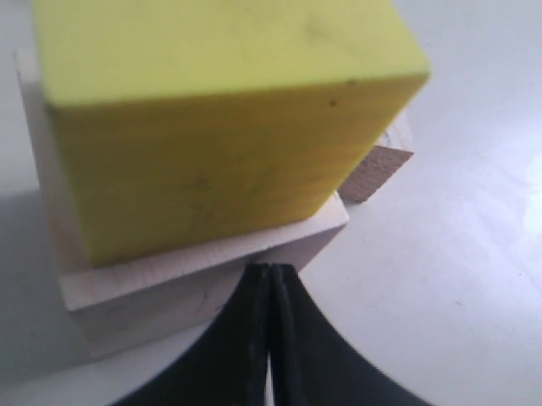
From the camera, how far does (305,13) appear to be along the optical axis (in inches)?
2.76

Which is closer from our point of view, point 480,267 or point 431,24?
point 480,267

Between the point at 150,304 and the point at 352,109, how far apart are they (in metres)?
0.074

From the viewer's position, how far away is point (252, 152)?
73 millimetres

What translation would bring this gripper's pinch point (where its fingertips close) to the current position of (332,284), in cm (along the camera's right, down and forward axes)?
(2.8, 1.6, 7.8)

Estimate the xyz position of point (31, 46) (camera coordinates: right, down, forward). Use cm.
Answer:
(-12.3, -7.2, 21.8)

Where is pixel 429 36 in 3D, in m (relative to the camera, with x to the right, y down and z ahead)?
(0.123, -0.113, 0.322)

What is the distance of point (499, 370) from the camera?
19.9 cm

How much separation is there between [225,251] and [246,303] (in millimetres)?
18

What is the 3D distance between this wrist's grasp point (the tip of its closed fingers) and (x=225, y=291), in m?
0.022

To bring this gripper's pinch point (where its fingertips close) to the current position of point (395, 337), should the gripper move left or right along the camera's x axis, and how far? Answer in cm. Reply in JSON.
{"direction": "right", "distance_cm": 5.6}

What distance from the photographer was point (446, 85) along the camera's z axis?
0.298 meters

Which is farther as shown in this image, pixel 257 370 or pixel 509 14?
pixel 509 14

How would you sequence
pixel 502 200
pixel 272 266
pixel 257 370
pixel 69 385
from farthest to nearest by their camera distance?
pixel 502 200, pixel 69 385, pixel 272 266, pixel 257 370

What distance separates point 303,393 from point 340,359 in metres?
0.013

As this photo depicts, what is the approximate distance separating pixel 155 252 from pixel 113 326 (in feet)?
0.107

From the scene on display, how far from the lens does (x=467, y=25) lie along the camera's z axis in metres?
0.344

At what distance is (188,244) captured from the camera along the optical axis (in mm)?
102

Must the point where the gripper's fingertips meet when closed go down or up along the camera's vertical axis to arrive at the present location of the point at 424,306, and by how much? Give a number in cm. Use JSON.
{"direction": "down", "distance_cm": 2.8}

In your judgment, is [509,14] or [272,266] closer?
[272,266]

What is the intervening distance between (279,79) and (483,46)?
335mm

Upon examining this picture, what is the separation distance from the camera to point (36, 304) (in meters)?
0.160

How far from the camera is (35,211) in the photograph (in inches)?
6.99

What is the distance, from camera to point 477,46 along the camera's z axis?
13.08 inches

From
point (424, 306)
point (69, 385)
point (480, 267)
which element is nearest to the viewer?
point (69, 385)

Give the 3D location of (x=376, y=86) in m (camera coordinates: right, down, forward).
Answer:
(0.018, -0.016, 0.070)

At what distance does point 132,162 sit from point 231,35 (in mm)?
24
